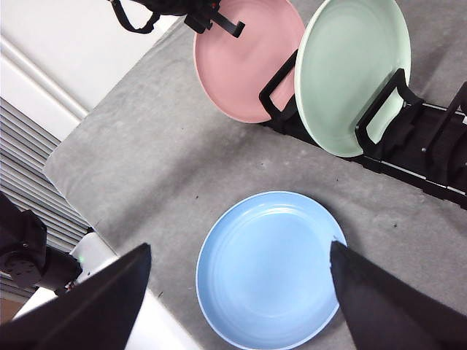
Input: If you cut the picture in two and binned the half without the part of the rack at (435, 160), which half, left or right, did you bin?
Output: Left.
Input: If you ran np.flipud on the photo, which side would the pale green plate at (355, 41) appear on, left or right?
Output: Right.
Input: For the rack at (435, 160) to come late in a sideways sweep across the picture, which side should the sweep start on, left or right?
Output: Left.
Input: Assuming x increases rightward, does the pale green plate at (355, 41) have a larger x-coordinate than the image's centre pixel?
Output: Yes.
